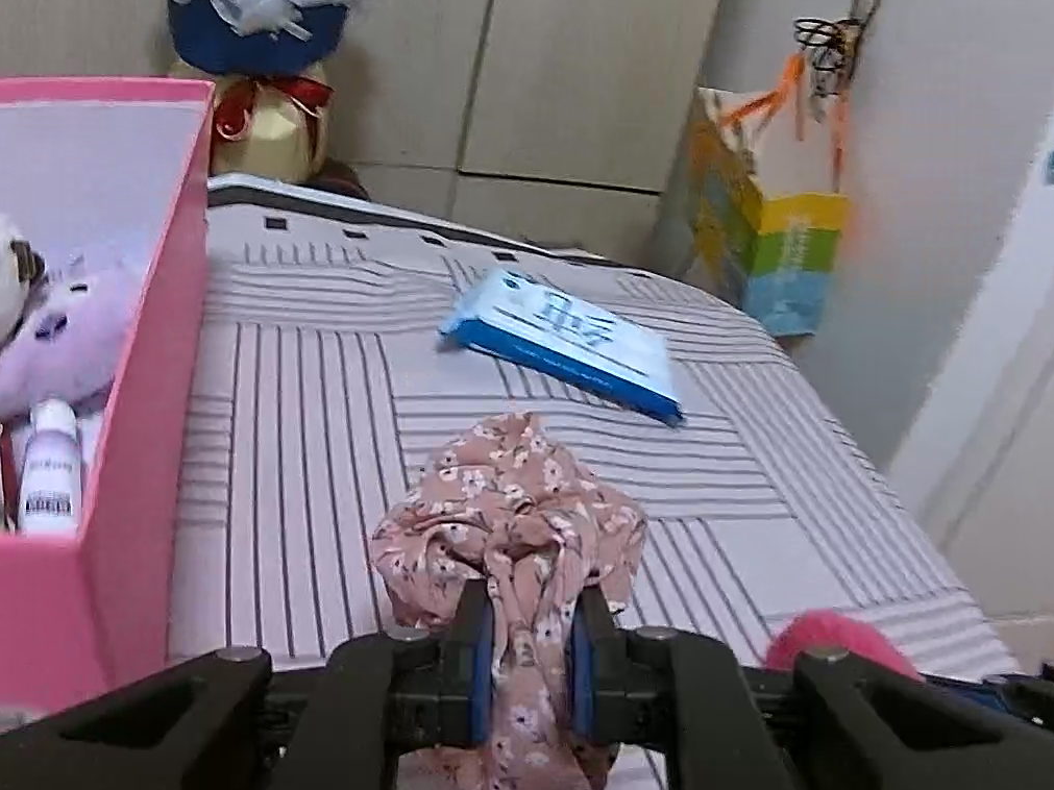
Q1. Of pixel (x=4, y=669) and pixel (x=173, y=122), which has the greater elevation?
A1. pixel (x=173, y=122)

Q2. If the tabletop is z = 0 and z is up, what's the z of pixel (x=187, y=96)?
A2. around 11.1 centimeters

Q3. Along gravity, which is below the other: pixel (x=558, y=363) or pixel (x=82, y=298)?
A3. pixel (x=558, y=363)

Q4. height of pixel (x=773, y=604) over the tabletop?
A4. around 0.0 centimeters

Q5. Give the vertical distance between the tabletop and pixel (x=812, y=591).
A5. around 0.0 centimeters

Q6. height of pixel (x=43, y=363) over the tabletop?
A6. around 3.5 centimeters

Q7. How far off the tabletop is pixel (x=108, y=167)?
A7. around 7.3 centimeters

